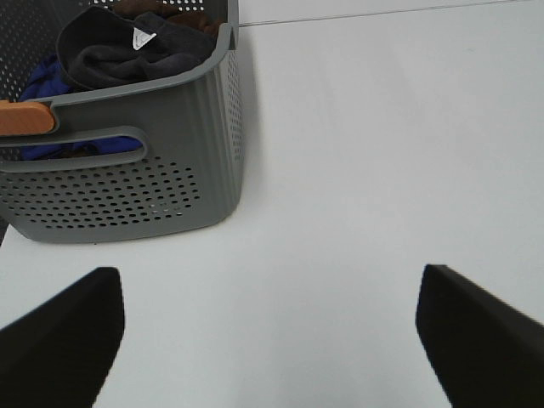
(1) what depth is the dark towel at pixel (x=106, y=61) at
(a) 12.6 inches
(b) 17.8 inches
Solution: (b) 17.8 inches
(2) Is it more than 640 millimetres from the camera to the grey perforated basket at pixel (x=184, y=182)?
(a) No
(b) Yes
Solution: (a) No
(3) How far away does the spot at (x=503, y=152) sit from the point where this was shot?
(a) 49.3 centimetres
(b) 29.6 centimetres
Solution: (a) 49.3 centimetres
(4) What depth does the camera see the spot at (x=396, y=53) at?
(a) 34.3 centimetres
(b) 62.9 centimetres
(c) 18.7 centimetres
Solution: (b) 62.9 centimetres
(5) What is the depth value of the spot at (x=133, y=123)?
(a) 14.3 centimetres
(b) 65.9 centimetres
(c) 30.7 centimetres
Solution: (c) 30.7 centimetres
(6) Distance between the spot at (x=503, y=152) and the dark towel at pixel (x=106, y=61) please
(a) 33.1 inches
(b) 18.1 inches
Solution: (b) 18.1 inches
